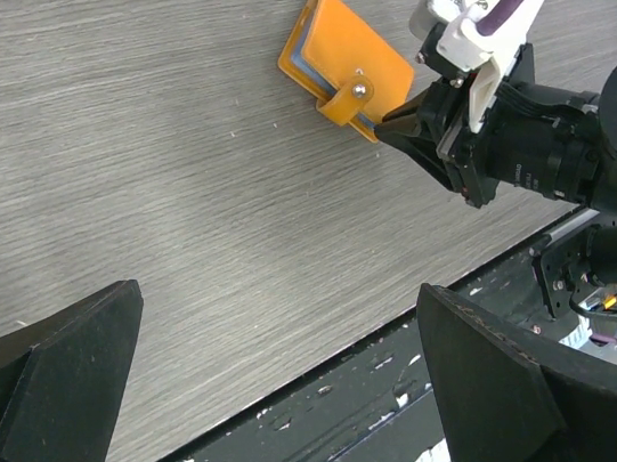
Please say if the holder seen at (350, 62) is on the left or right of the tool.

right

what is distance of the holder to the camera
No need to be exact.

~14 inches

